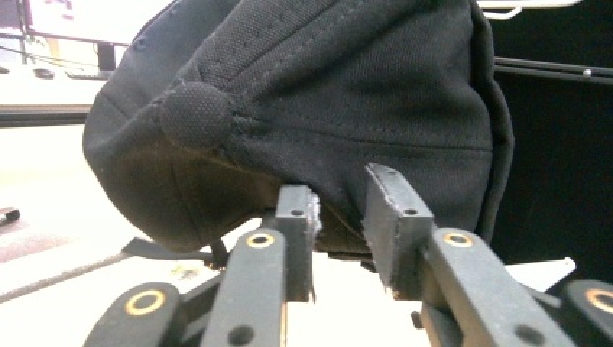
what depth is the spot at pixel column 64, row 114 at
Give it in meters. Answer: Estimated at 1.072 m.
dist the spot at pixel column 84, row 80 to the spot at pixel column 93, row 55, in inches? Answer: Estimated: 9.7 in.
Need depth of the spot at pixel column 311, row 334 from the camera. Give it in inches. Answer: Close to 16.9 in.
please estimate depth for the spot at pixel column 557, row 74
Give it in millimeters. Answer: 843 mm, roughly.
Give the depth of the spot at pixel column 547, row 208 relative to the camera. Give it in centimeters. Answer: Roughly 90.5 cm.
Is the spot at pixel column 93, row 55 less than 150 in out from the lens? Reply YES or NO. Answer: YES
